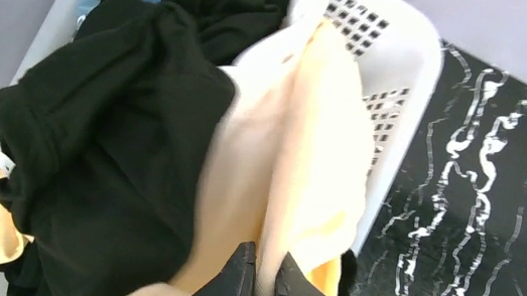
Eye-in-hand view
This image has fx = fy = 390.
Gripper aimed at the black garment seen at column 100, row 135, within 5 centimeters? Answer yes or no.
no
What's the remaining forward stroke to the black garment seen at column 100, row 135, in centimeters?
about 6.3 centimeters
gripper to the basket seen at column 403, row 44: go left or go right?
right
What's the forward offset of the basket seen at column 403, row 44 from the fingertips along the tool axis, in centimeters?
about 21.6 centimeters
